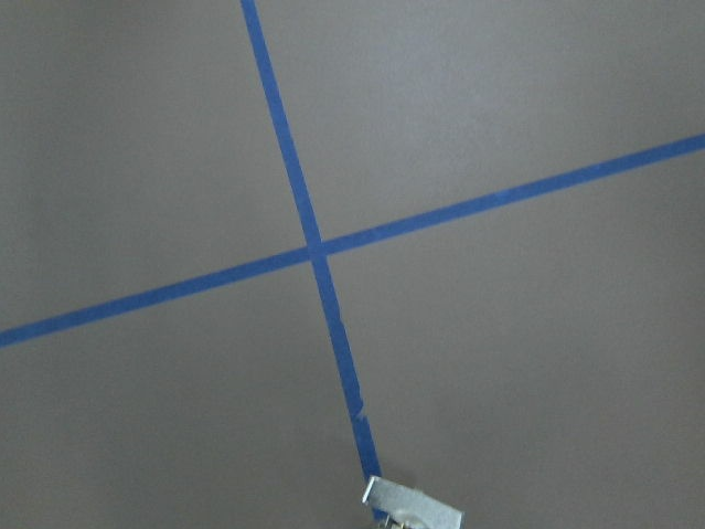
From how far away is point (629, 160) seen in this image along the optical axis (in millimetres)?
352

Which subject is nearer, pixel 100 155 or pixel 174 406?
pixel 174 406

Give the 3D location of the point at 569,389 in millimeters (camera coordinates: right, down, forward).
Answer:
(136, 78, 318)

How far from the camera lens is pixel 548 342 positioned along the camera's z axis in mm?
325

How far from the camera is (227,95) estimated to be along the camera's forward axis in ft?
1.251

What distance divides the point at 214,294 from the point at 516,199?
0.708 feet

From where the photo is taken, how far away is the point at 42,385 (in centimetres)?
33.4

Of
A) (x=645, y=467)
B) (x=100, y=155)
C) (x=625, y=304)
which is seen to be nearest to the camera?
(x=645, y=467)

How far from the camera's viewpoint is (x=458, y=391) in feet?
1.052

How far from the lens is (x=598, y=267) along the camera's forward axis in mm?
336

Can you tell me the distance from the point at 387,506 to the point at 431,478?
31mm

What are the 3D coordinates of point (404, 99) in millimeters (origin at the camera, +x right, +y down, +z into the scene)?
(38, -121, 374)

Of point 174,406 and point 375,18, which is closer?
point 174,406

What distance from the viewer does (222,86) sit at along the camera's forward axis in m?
0.383

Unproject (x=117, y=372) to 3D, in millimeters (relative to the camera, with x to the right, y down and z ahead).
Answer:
(-154, 71, 334)

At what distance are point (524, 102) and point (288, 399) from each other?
0.871 feet

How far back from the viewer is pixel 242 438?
320 mm

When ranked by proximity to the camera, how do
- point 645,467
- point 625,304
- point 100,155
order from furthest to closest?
point 100,155, point 625,304, point 645,467

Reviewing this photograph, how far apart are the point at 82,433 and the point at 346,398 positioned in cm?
17.1

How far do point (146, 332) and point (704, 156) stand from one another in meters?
0.400

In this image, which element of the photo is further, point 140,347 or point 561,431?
point 140,347

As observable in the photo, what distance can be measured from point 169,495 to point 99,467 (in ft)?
0.159

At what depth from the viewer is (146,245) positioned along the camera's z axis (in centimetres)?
35.5
